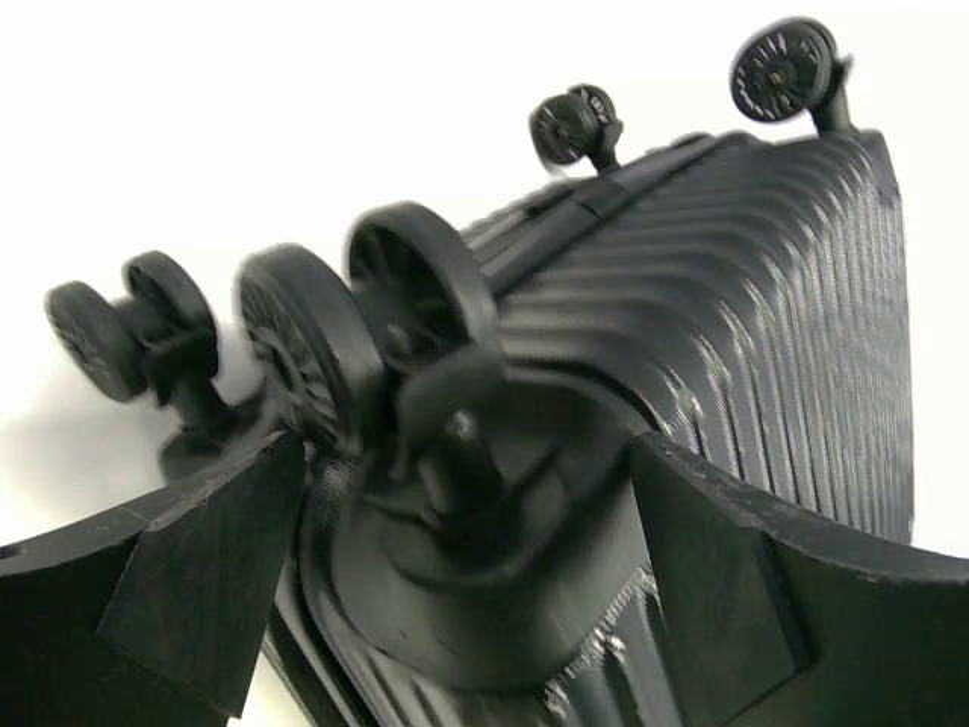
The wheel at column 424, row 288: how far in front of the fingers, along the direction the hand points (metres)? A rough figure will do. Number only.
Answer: 0.02
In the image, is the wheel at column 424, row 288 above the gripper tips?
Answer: yes
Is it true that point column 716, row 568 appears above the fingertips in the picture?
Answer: no
